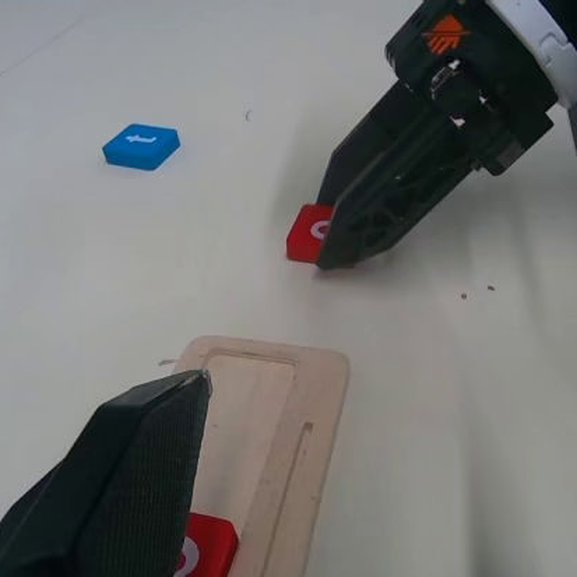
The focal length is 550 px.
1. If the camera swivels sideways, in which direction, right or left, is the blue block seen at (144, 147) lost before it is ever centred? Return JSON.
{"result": "right"}
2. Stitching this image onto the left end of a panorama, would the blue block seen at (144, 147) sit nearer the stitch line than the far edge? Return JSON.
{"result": "no"}
